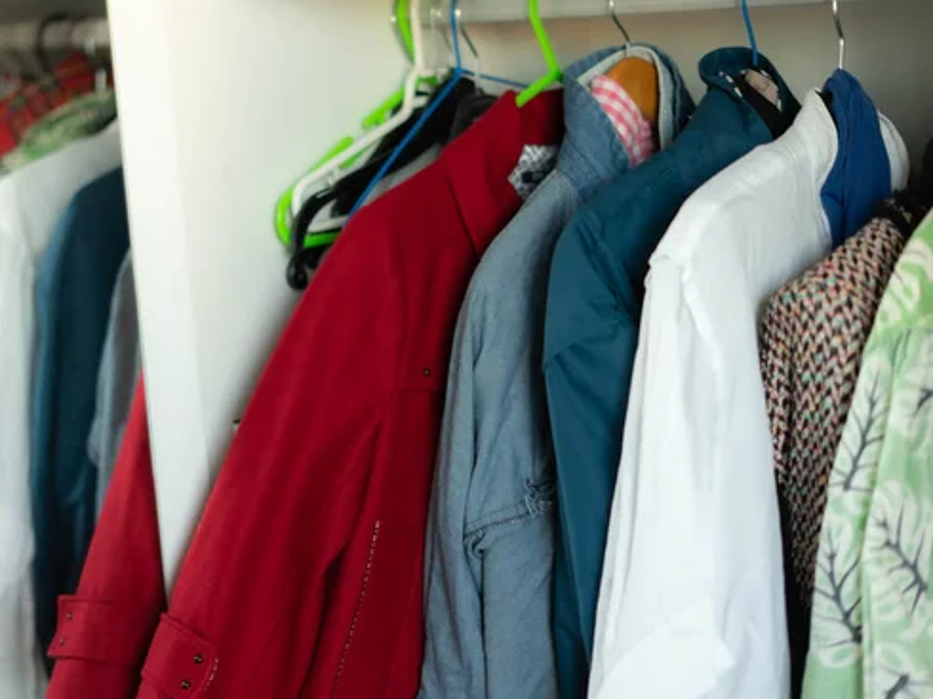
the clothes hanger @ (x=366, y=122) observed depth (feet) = 7.2
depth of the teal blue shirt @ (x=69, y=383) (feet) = 7.3
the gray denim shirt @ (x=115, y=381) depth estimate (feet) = 7.2
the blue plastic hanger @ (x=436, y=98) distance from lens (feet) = 7.1
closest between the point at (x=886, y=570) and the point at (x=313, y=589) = point at (x=886, y=570)
